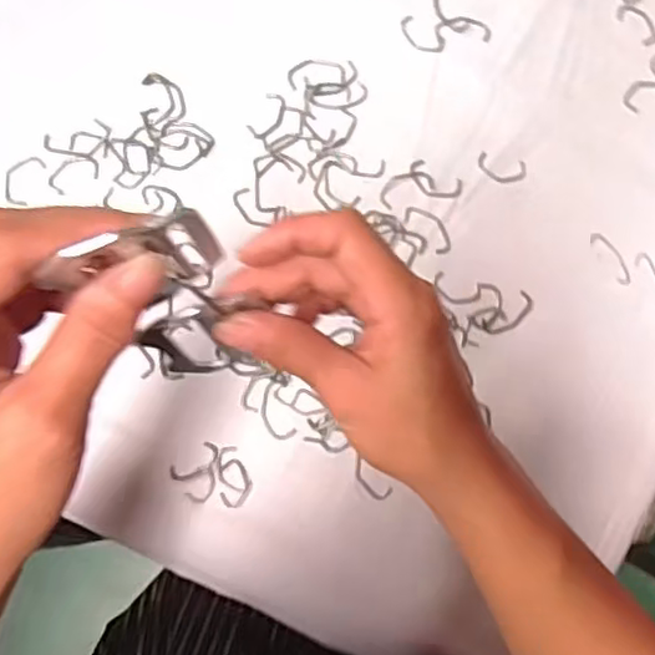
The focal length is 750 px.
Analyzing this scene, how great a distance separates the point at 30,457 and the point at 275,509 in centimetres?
28.1

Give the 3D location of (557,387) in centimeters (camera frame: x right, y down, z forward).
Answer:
(15.8, 4.2, 49.3)

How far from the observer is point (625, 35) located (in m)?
0.50

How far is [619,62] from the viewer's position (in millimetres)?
498

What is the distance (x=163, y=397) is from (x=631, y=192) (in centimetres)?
34.4

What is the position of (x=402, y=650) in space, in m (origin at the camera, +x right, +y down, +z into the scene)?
(0.049, 0.201, 0.468)

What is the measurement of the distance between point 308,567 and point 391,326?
0.846ft

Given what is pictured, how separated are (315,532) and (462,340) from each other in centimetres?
15.5

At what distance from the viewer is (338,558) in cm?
48.2

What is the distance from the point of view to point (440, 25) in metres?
0.50

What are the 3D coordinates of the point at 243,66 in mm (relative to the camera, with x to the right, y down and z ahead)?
(-52, -171, 503)

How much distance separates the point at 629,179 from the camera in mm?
498

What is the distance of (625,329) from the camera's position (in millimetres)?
492

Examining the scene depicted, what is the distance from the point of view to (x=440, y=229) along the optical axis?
498mm

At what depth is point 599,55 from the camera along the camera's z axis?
1.633 ft

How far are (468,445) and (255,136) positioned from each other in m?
0.29

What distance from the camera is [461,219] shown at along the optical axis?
499 mm

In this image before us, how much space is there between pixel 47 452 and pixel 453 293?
321 millimetres
